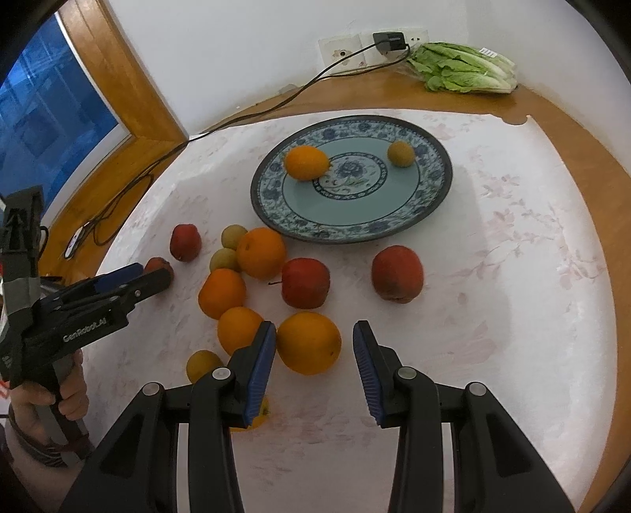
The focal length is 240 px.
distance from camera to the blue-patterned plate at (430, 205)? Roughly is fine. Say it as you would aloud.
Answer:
fifteen centimetres
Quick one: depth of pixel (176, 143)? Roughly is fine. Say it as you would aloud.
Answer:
forty-one centimetres
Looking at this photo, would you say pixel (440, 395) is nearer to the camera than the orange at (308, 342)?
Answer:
yes
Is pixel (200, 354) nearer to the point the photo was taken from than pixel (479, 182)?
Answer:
yes
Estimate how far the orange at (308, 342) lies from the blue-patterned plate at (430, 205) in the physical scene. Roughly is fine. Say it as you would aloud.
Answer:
twelve centimetres
